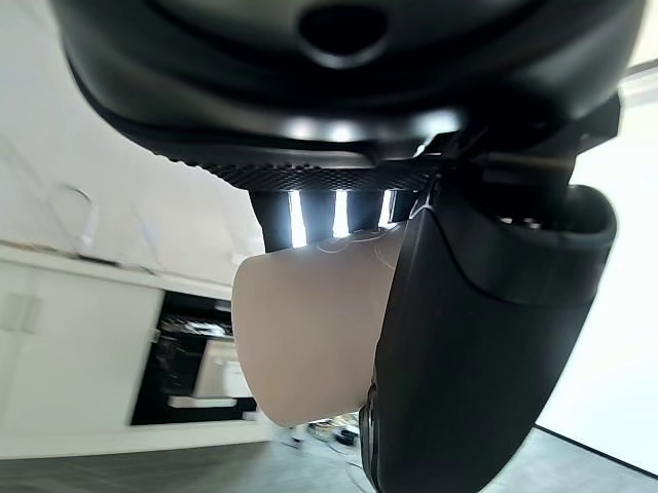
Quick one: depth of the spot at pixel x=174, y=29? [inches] 1.6 in
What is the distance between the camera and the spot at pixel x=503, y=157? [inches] 2.2 in
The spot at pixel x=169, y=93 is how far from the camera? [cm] 4.7 cm
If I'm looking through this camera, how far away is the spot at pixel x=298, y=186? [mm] 83 mm
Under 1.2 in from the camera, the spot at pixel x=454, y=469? no
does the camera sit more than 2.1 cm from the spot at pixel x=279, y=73 yes
